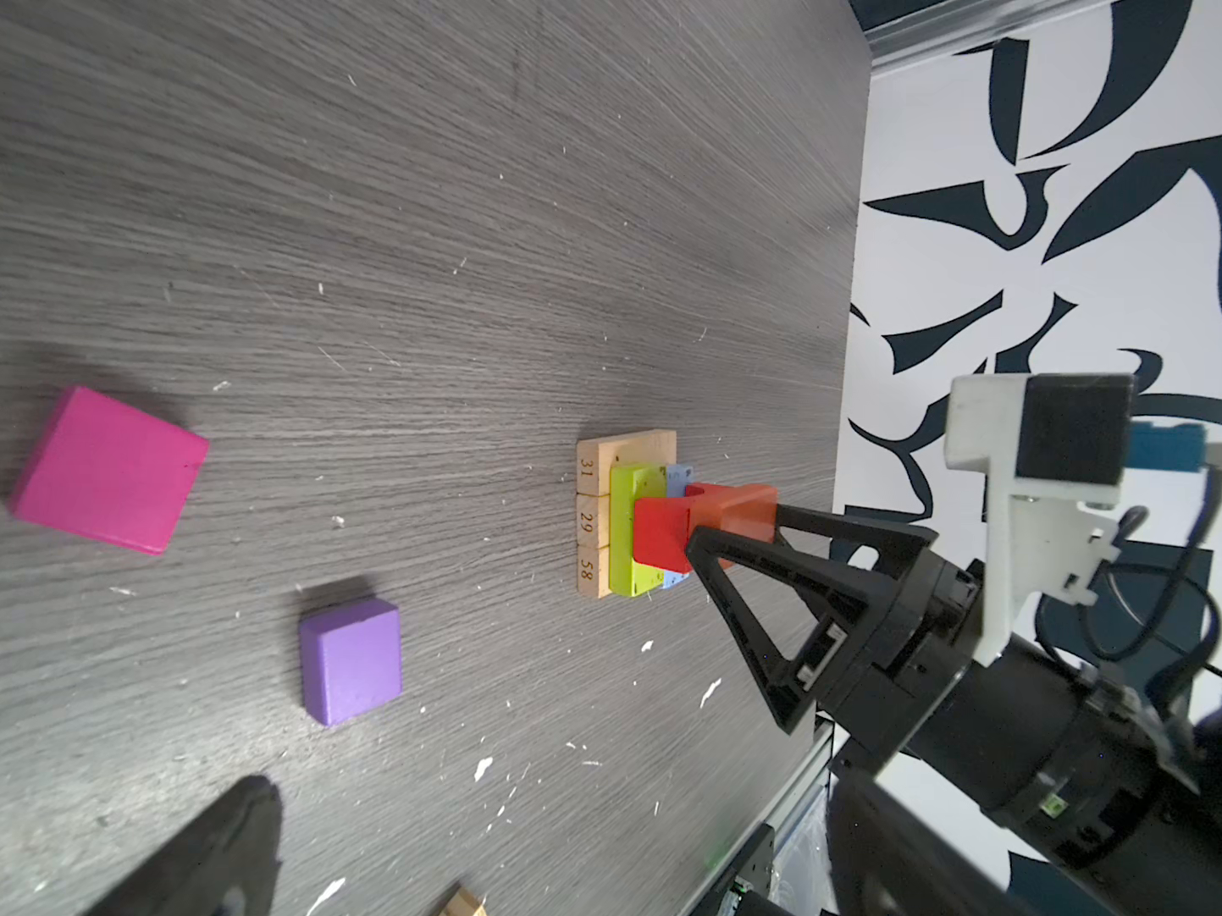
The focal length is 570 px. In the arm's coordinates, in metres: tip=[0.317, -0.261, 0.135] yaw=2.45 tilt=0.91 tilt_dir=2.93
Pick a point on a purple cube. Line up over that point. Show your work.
Purple cube: pixel (349, 637)
Going straight down, the gripper lands at: (246, 639)
Gap right in the image ≈ 0.025 m
Gap up in the image ≈ -0.002 m
Image right, in the arm's axes = (cos(yaw), sin(yaw)) = (cos(2.45), sin(2.45)) = (-0.770, 0.638)
Image up, in the arm's axes = (-sin(yaw), cos(yaw)) = (-0.638, -0.770)
Move = gap right × image right + gap up × image up = 0.025 × (-0.770, 0.638) + (-0.002) × (-0.638, -0.770) = (-0.018, 0.017) m
New position = tip + move = (0.317, -0.261) + (-0.018, 0.017) = (0.299, -0.244) m
Distance to move = √((-0.018)² + 0.017²) = 0.025 m
Lined up before the move (within 0.02 m)? 0.025 ≥ 0.02, so no
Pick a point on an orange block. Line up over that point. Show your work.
Orange block: pixel (738, 510)
Going straight down, the gripper lands at: (246, 639)
Gap right in the image ≈ 0.178 m
Gap up in the image ≈ 0.024 m
Image right, in the arm's axes = (cos(yaw), sin(yaw)) = (cos(2.45), sin(2.45)) = (-0.770, 0.638)
Image up, in the arm's axes = (-sin(yaw), cos(yaw)) = (-0.638, -0.770)
Move = gap right × image right + gap up × image up = 0.178 × (-0.770, 0.638) + 0.024 × (-0.638, -0.770) = (-0.152, 0.095) m
New position = tip + move = (0.317, -0.261) + (-0.152, 0.095) = (0.165, -0.166) m
Distance to move = √((-0.152)² + 0.095²) = 0.179 m
Lined up before the move (within 0.02 m)? 0.179 ≥ 0.02, so no
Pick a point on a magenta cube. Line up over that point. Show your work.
Magenta cube: pixel (106, 481)
Going straight down, the gripper lands at: (246, 639)
Gap right in the image ≈ -0.035 m
Gap up in the image ≈ 0.048 m
Image right, in the arm's axes = (cos(yaw), sin(yaw)) = (cos(2.45), sin(2.45)) = (-0.770, 0.638)
Image up, in the arm's axes = (-sin(yaw), cos(yaw)) = (-0.638, -0.770)
Move = gap right × image right + gap up × image up = -0.035 × (-0.770, 0.638) + 0.048 × (-0.638, -0.770) = (-0.004, -0.059) m
New position = tip + move = (0.317, -0.261) + (-0.004, -0.059) = (0.313, -0.320) m
Distance to move = √((-0.004)² + (-0.059)²) = 0.059 m
Lined up before the move (within 0.02 m)? 0.059 ≥ 0.02, so no
